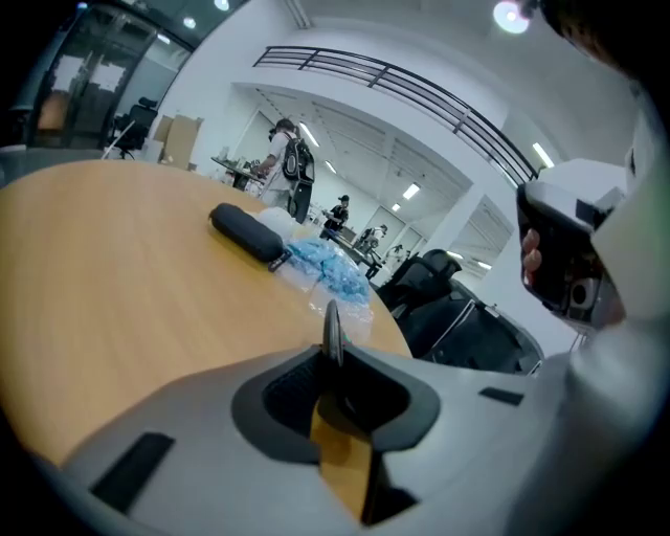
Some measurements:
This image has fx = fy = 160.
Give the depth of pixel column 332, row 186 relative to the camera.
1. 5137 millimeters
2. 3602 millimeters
1
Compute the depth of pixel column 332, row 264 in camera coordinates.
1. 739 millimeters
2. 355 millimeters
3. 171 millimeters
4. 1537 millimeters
2
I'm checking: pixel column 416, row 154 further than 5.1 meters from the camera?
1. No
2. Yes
1
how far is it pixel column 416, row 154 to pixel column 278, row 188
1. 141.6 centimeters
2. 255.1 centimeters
2
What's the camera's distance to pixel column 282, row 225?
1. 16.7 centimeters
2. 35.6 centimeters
2
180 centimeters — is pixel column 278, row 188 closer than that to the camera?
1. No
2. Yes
2
